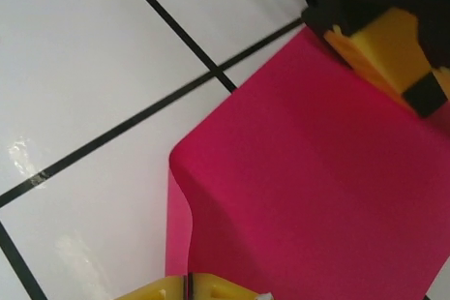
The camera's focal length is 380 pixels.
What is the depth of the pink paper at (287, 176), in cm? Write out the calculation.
Actual size ~ 9.9 cm
Endpoints: (196, 128), (444, 260)
Apparent size = sqrt((444 - 196)**2 + (260 - 128)**2) = 281 px
Distance from the camera = focal length * actual size / apparent size = 380 * 9.9 / 281 = 13.4 cm
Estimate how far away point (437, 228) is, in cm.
13.5
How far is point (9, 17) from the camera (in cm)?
15.7
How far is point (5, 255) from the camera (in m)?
0.120
